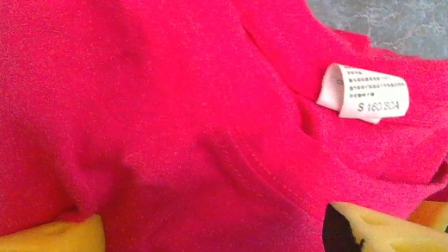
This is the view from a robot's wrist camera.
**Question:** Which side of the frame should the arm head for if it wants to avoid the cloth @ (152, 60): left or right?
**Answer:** right

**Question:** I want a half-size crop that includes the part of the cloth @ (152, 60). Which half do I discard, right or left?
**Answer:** right

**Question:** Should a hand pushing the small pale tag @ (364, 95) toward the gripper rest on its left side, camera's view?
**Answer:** no

